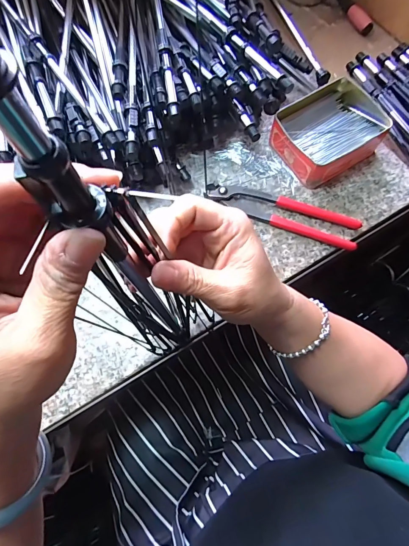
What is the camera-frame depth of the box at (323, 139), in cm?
42.0
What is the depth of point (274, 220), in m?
0.40
